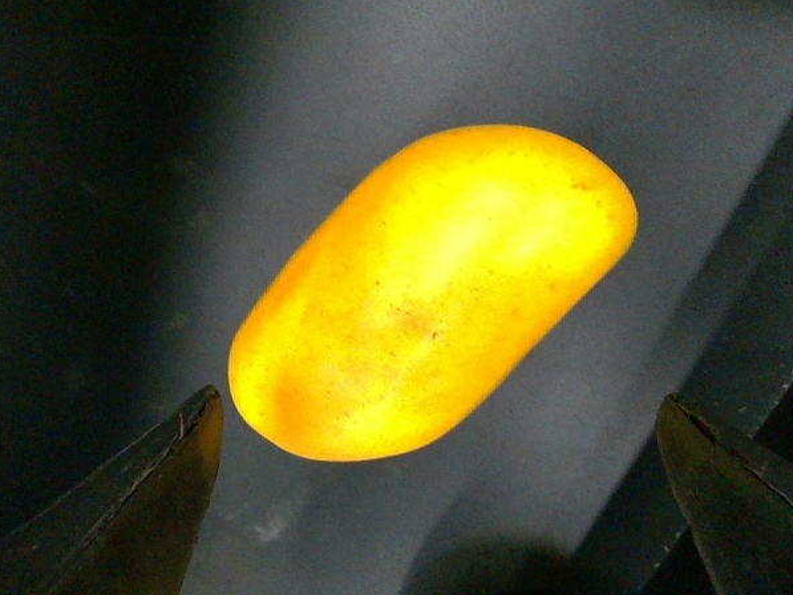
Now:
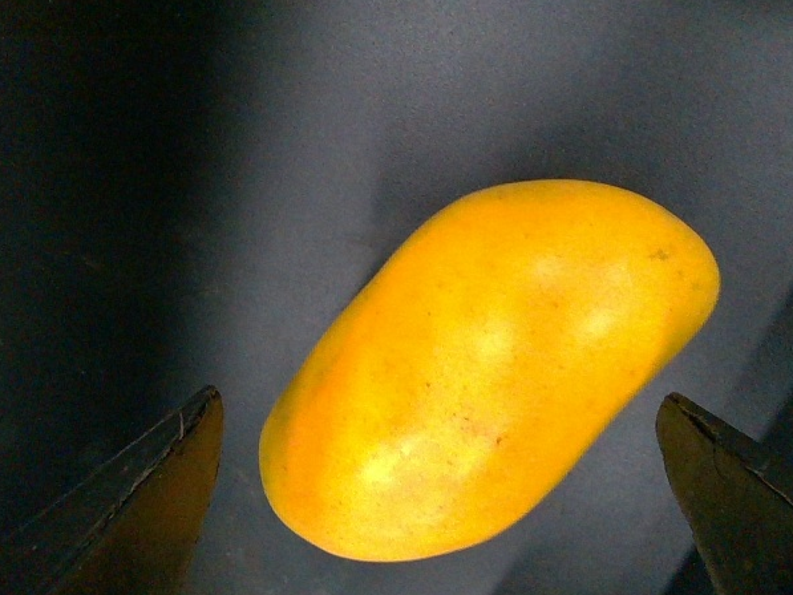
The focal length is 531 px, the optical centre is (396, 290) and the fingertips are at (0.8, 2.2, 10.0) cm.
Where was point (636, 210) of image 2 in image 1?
[566, 150]
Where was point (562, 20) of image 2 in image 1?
out of view
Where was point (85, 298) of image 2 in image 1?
[81, 220]
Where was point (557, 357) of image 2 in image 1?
[488, 265]
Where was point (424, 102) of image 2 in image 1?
[401, 59]
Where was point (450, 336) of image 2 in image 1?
[400, 242]
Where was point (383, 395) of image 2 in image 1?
[339, 293]
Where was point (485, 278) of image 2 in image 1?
[434, 194]
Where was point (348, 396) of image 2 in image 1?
[310, 295]
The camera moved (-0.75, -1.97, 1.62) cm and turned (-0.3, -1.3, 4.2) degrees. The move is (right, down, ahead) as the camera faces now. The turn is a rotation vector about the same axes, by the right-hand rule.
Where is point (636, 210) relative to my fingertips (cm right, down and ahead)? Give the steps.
In image 1: (566, 150)
Lens distortion: small
Corrected for the turn = (566, 150) rotated by (0.3, 1.3, -4.2) degrees = (569, 133)
Shift in y = 133 - 210 = -77 px
Pixels from centre = 133 - 290 = -157 px
Depth = (focal length * move down - pixels from centre * move ahead) / shift = (531 * (-1.97) - (-157) * 1.62) / (-77) = (-1046.07 - (-254.34)) / (-77) = -791.73 / (-77) = 10.3 cm
Right of the camera = (x - centre x) * depth / focal length = (636 - 396) * 10.3 / 531 = 4.7 cm
Down from the camera = (y - centre y) * depth / focal length = (210 - 290) * 10.3 / 531 = -1.6 cm
From the fingertips = (right, down, depth) - fingertips = (4.7, -1.6, 10.3) - (0.8, 2.2, 10.0) = (3.9, -3.8, 0.3) cm
Between the fingers? no
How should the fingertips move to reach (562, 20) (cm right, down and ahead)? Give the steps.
In image 1: out of view, so can't triangulate
Depth by eye: about 12.8 cm
Right of the camera = (x - centre x) * depth / focal length = (562 - 396) * 12.8 / 531 = 4.0 cm
Down from the camera = (y - centre y) * depth / focal length = (20 - 290) * 12.8 / 531 = -6.5 cm
From the fingertips = (right, down, depth) - fingertips = (4.0, -6.5, 12.8) - (0.8, 2.2, 10.0) = (3.2, -8.7, 2.8) cm
Between the fingers? no
